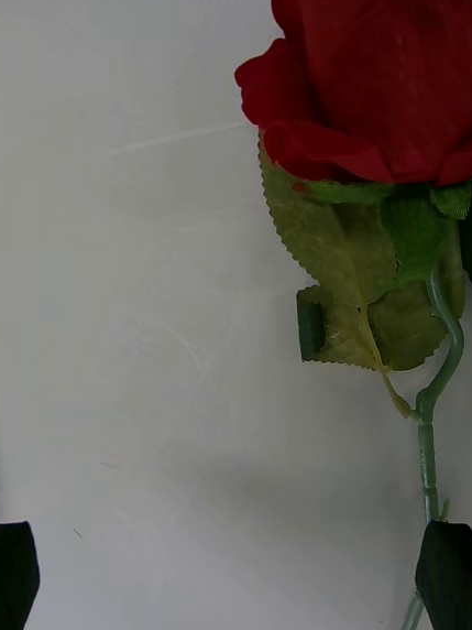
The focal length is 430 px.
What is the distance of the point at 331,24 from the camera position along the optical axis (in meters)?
0.086

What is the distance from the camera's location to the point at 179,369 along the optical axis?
0.186 metres

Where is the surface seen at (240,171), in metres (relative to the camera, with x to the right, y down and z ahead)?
(0.002, -0.051, 0.153)

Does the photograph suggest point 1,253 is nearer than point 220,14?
No

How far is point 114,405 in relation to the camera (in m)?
0.199

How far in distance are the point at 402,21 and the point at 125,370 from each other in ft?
0.518

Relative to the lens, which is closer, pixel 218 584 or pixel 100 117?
pixel 100 117

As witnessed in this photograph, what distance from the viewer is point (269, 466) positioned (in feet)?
0.639

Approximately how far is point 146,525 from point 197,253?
148mm

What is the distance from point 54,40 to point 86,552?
0.247 metres

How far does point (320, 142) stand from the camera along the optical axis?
0.300 feet

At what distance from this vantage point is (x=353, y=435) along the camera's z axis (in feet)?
0.595

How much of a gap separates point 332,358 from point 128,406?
0.316 feet

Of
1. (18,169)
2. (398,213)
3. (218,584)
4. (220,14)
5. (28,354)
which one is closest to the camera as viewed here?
(398,213)

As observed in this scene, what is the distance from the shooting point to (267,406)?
0.604 feet

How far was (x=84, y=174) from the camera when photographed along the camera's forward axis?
0.164 metres

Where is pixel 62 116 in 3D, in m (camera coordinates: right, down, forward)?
(-0.064, -0.073, 0.158)

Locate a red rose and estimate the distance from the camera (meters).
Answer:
(380, 75), 0.086 meters
